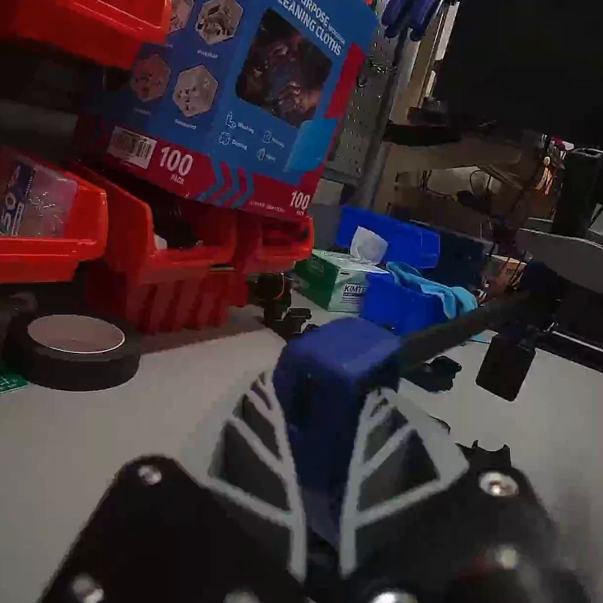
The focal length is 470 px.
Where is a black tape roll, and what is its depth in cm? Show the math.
Position in the image: (66, 352)
Edges: (4, 344), (139, 359)
Apparent size = sqrt((139 - 4)^2 + (359 - 344)^2) = 136 px
True size ≈ 10.5 cm
Distance = focal length * true size / apparent size = 470 * 10.5 / 136 = 36.3 cm
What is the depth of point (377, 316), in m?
0.754
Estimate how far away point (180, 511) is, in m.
0.068
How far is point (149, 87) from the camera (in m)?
0.390
